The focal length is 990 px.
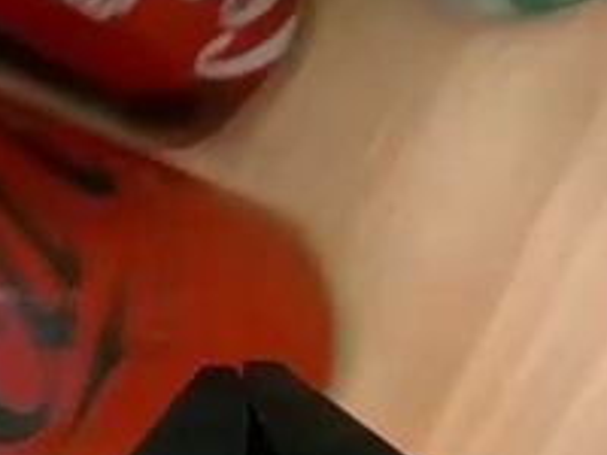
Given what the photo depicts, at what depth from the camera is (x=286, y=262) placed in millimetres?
184

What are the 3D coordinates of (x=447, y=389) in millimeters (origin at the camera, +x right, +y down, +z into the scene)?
(24, 28, 177)

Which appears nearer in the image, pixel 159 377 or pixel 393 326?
pixel 159 377

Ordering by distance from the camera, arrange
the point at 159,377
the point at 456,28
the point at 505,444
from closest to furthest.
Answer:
the point at 159,377 → the point at 505,444 → the point at 456,28

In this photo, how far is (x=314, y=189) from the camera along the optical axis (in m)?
0.20

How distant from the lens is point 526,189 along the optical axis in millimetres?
178

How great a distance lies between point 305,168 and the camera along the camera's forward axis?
0.20m

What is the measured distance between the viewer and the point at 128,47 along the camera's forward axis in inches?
6.96

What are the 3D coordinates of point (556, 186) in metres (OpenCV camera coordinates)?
(0.041, -0.007, 0.175)

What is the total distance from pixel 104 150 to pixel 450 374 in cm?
7.2

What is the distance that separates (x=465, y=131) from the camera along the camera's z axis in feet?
0.61

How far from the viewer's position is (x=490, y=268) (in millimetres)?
178

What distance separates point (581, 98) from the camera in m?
0.18

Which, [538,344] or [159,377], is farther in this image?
[538,344]

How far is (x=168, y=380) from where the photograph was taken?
0.15m

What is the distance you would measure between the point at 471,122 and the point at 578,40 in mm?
22

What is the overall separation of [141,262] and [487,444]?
68mm

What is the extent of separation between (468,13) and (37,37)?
0.08m

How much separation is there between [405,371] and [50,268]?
7.7 cm

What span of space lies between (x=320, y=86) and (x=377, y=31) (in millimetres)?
15

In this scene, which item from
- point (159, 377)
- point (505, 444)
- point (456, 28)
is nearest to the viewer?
point (159, 377)

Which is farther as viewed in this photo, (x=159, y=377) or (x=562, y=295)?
(x=562, y=295)

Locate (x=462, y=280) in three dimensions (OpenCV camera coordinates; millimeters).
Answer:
(27, 9, 180)
